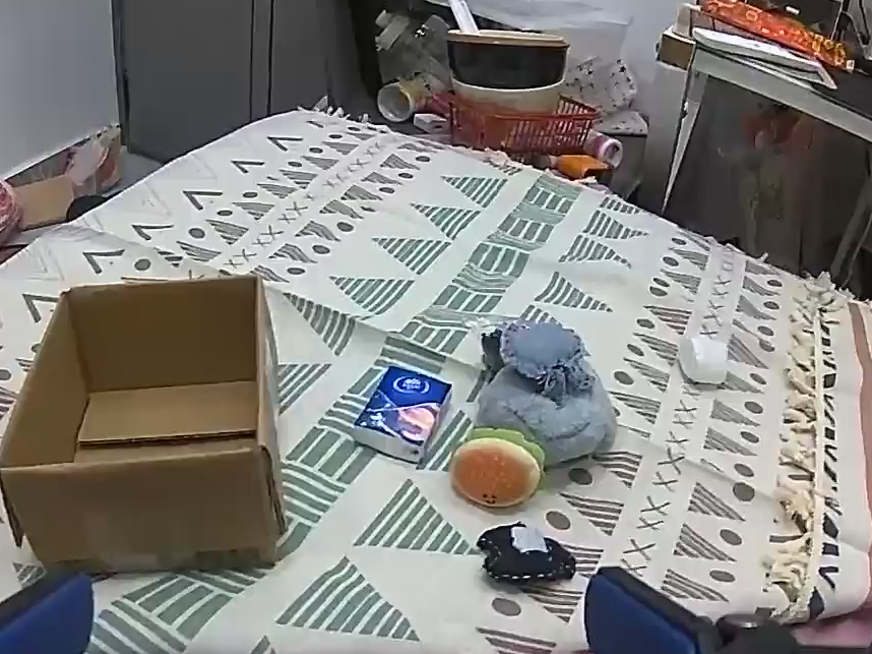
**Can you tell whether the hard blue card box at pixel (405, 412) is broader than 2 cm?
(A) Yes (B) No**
A

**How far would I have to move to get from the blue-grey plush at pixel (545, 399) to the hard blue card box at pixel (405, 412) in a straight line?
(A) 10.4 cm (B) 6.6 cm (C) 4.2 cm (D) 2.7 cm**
A

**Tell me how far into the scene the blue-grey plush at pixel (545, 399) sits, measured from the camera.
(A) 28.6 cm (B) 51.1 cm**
B

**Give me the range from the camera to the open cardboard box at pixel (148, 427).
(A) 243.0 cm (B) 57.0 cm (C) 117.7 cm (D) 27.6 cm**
B

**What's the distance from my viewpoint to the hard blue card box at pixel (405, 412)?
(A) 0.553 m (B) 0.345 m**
A

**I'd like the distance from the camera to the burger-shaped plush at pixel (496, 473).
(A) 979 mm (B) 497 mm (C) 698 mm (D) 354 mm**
B

